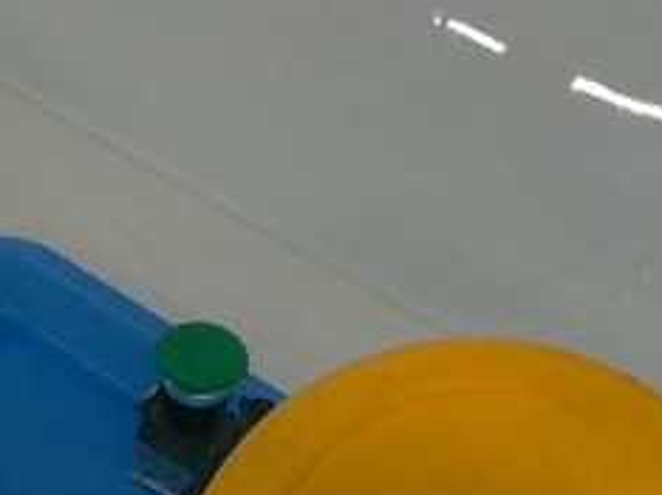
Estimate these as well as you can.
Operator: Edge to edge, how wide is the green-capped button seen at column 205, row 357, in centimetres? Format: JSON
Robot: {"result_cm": 3.5}
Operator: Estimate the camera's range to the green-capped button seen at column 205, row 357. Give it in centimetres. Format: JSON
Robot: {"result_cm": 44.7}
